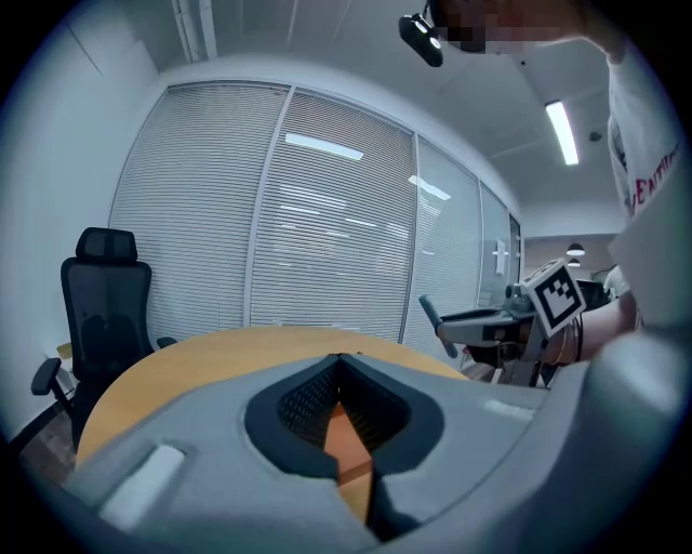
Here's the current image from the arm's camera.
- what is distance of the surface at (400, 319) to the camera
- 119.9 centimeters
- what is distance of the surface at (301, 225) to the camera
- 90.4 centimeters
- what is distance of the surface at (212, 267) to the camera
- 75.2 centimeters
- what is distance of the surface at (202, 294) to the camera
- 73.9 centimeters
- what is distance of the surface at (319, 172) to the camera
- 91.6 centimeters
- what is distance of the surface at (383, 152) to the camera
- 106.4 centimeters
